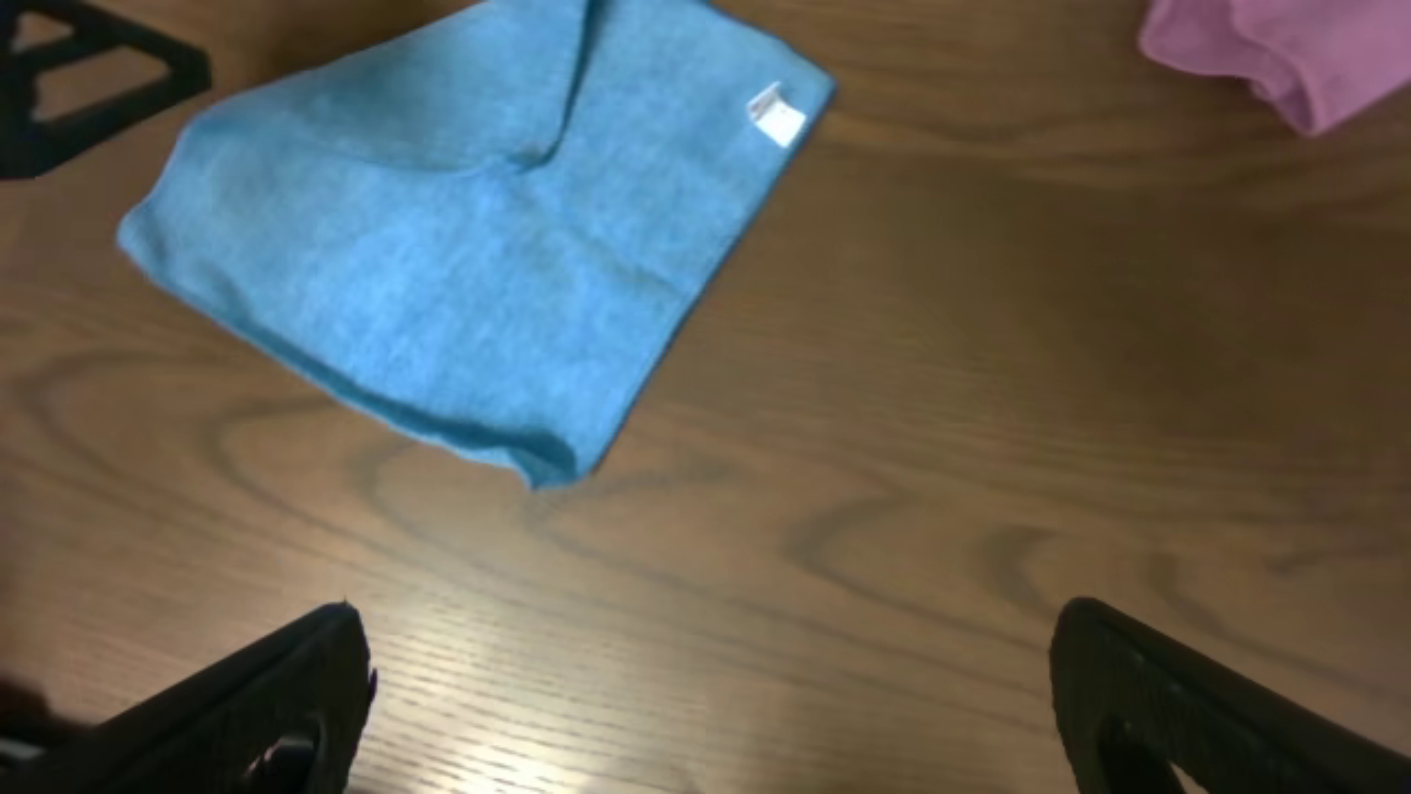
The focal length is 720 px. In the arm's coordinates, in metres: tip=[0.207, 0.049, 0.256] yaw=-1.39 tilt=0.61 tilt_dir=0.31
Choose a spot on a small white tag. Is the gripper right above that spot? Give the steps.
Small white tag: pixel (777, 117)
Where the gripper would land: (746, 555)
Error right in the picture ≈ 0.017 m
Error up in the picture ≈ 0.230 m
Picture right, in the arm's axes = (cos(yaw), sin(yaw)) = (cos(-1.39), sin(-1.39)) = (0.180, -0.984)
Picture up, in the arm's axes = (-sin(yaw), cos(yaw)) = (0.984, 0.180)
Move = error right × picture right + error up × picture up = 0.017 × (0.180, -0.984) + 0.230 × (0.984, 0.180) = (0.229, 0.025) m
Target = tip + move = (0.207, 0.049) + (0.229, 0.025) = (0.436, 0.074) m
Length of the move = √(0.229² + 0.025²) = 0.230 m
Lined up (within 0.02 m)? 0.230 ≥ 0.02, so no
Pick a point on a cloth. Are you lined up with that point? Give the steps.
Cloth: pixel (453, 212)
Where the gripper would land: (746, 555)
Error right in the picture ≈ -0.162 m
Error up in the picture ≈ 0.183 m
Picture right, in the arm's axes = (cos(yaw), sin(yaw)) = (cos(-1.39), sin(-1.39)) = (0.180, -0.984)
Picture up, in the arm's axes = (-sin(yaw), cos(yaw)) = (0.984, 0.180)
Move = error right × picture right + error up × picture up = -0.162 × (0.180, -0.984) + 0.183 × (0.984, 0.180) = (0.151, 0.192) m
Target = tip + move = (0.207, 0.049) + (0.151, 0.192) = (0.358, 0.241) m
Length of the move = √(0.151² + 0.192²) = 0.244 m
Lined up (within 0.02 m)? 0.244 ≥ 0.02, so no
